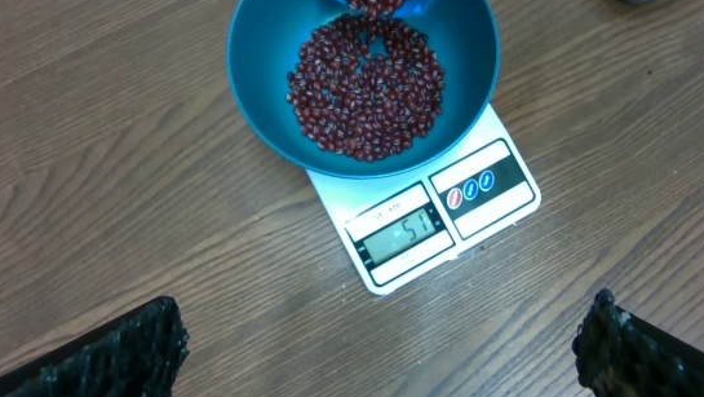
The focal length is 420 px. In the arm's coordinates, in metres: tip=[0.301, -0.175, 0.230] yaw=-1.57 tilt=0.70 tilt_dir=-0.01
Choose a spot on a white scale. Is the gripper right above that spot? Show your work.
White scale: pixel (415, 216)
Where the gripper would land: (384, 289)
Gap right in the picture ≈ 0.023 m
Gap up in the picture ≈ 0.054 m
Picture right, in the arm's axes = (cos(yaw), sin(yaw)) = (cos(-1.57), sin(-1.57)) = (0.001, -1.000)
Picture up, in the arm's axes = (-sin(yaw), cos(yaw)) = (1.000, 0.001)
Move = gap right × picture right + gap up × picture up = 0.023 × (0.001, -1.000) + 0.054 × (1.000, 0.001) = (0.054, -0.023) m
Target = tip + move = (0.301, -0.175) + (0.054, -0.023) = (0.355, -0.198) m
Distance to move = √(0.054² + (-0.023)²) = 0.059 m
Lined up (within 0.02 m)? 0.059 ≥ 0.02, so no
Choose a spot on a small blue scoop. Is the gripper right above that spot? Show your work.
Small blue scoop: pixel (415, 8)
Where the gripper would land: (384, 289)
Gap right in the picture ≈ 0.017 m
Gap up in the picture ≈ 0.177 m
Picture right, in the arm's axes = (cos(yaw), sin(yaw)) = (cos(-1.57), sin(-1.57)) = (0.001, -1.000)
Picture up, in the arm's axes = (-sin(yaw), cos(yaw)) = (1.000, 0.001)
Move = gap right × picture right + gap up × picture up = 0.017 × (0.001, -1.000) + 0.177 × (1.000, 0.001) = (0.177, -0.017) m
Target = tip + move = (0.301, -0.175) + (0.177, -0.017) = (0.478, -0.192) m
Distance to move = √(0.177² + (-0.017)²) = 0.178 m
Lined up (within 0.02 m)? 0.178 ≥ 0.02, so no
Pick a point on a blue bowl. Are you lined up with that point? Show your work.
Blue bowl: pixel (286, 5)
Where the gripper would land: (384, 289)
Gap right in the picture ≈ -0.072 m
Gap up in the picture ≈ 0.195 m
Picture right, in the arm's axes = (cos(yaw), sin(yaw)) = (cos(-1.57), sin(-1.57)) = (0.001, -1.000)
Picture up, in the arm's axes = (-sin(yaw), cos(yaw)) = (1.000, 0.001)
Move = gap right × picture right + gap up × picture up = -0.072 × (0.001, -1.000) + 0.195 × (1.000, 0.001) = (0.195, 0.072) m
Target = tip + move = (0.301, -0.175) + (0.195, 0.072) = (0.496, -0.103) m
Distance to move = √(0.195² + 0.072²) = 0.208 m
Lined up (within 0.02 m)? 0.208 ≥ 0.02, so no
